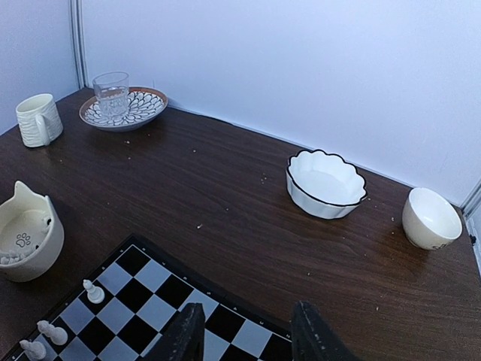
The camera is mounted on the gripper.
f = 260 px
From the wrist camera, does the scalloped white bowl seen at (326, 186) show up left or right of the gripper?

right

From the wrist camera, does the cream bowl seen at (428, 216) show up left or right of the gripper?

right

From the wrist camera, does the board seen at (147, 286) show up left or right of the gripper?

left

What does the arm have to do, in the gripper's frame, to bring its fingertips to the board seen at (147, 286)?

left 10.7 cm, down 12.0 cm and forward 11.8 cm

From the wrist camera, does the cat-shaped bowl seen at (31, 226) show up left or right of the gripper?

left

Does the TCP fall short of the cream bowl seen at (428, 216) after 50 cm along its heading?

no

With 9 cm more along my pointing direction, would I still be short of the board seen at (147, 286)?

yes

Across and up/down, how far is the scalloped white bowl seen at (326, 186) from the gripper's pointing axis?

right 14.2 cm and down 9.9 cm

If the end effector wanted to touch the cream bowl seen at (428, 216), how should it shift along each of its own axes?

right 33.8 cm, down 13.0 cm and forward 26.2 cm

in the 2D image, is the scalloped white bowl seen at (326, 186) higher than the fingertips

yes

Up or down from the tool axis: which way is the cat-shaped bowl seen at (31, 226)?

down

